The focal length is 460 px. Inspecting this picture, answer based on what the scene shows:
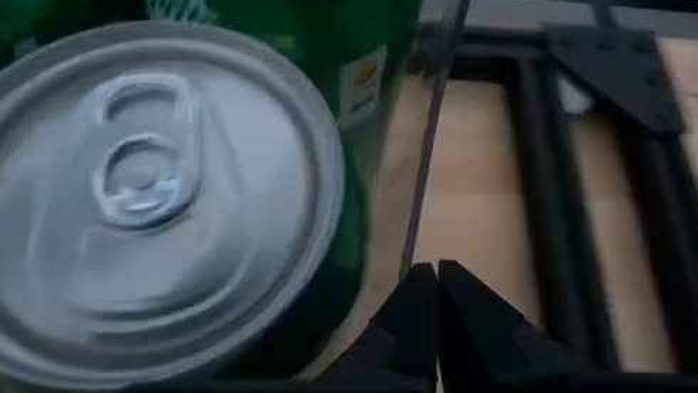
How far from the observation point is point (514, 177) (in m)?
0.217

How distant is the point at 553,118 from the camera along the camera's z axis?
0.697 feet

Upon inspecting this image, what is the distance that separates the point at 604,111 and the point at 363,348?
0.210 m

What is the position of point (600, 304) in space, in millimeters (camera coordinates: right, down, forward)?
(101, 43, 178)

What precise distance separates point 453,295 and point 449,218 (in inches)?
5.09

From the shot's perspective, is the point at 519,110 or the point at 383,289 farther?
the point at 519,110

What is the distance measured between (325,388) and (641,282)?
0.200 meters

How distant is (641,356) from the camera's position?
6.87 inches

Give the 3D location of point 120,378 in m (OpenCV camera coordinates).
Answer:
(-0.043, 0.034, 0.090)

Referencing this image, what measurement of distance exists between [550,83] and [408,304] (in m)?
0.182

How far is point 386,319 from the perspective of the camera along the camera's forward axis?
0.239 ft

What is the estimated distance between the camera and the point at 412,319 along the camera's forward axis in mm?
73

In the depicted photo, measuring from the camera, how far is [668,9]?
1.394 meters

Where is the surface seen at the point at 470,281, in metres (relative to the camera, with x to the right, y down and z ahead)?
(0.024, 0.016, 0.088)

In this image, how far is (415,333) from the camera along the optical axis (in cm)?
6.8

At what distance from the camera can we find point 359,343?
2.58 inches

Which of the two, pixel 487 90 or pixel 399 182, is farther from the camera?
pixel 487 90

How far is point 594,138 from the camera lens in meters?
0.217

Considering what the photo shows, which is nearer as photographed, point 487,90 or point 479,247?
point 479,247

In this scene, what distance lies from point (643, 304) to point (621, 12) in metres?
1.538

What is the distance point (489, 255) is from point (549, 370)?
149 mm
